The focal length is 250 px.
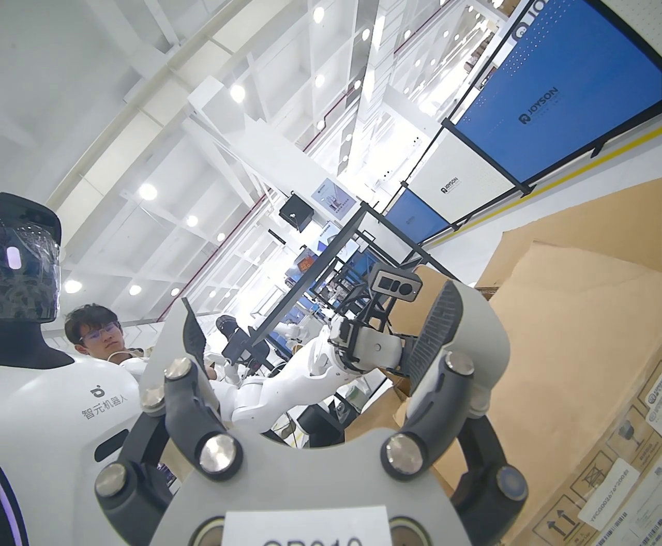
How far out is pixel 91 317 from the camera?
1036 mm

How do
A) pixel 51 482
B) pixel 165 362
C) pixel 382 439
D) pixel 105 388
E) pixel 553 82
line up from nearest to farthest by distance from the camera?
pixel 382 439
pixel 165 362
pixel 51 482
pixel 105 388
pixel 553 82

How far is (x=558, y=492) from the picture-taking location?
162 mm

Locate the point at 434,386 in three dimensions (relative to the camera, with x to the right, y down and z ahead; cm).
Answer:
(3.4, 3.2, 7.3)

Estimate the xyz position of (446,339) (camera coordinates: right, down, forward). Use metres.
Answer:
(0.043, 0.021, 0.084)

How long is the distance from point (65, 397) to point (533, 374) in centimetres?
57.9

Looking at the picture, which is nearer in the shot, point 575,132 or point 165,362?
point 165,362

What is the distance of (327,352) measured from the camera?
409mm

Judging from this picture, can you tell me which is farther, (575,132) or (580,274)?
(575,132)

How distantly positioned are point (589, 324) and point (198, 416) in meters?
0.312

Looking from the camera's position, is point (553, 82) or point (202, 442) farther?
point (553, 82)

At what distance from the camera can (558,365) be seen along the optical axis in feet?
0.704

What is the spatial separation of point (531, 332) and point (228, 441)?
0.328m

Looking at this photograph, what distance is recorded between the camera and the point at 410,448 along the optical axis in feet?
0.198

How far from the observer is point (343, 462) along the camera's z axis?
0.062m

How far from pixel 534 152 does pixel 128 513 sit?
310.9 centimetres

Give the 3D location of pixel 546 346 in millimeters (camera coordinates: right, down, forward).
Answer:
(227, 68, 238)

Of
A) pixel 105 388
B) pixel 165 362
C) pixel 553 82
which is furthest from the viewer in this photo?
pixel 553 82

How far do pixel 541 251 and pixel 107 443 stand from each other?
0.660 metres

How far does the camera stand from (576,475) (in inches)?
6.19

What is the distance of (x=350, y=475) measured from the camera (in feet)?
0.197

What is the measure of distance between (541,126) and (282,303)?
2.581 metres

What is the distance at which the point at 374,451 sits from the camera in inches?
2.51
